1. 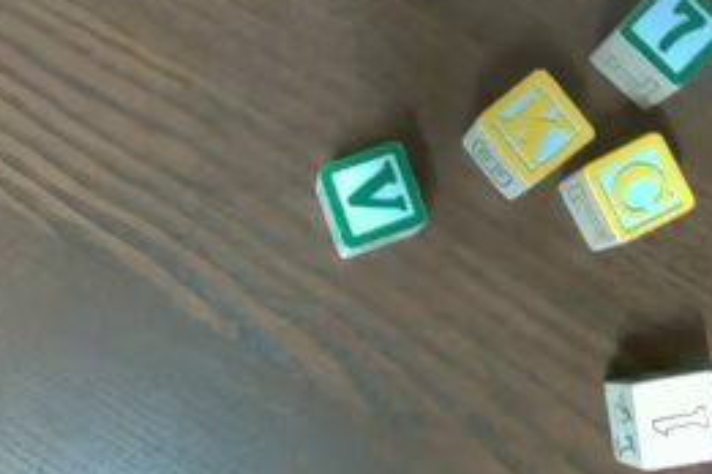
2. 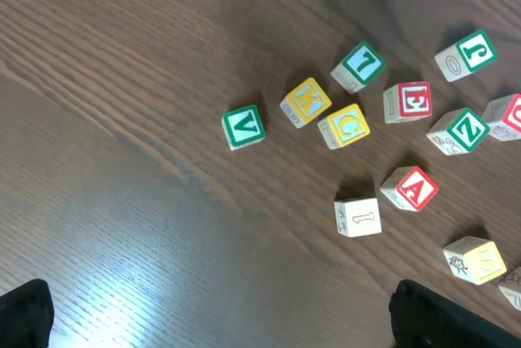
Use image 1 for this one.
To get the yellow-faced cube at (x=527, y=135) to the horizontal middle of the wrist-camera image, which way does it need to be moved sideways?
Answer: left
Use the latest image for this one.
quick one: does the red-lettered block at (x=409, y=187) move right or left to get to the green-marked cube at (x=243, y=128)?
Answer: left
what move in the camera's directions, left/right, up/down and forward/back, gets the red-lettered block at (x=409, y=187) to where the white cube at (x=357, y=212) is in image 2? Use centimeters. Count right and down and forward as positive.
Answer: (-4.6, +2.1, -0.2)
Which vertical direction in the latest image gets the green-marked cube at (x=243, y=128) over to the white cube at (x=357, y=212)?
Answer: down
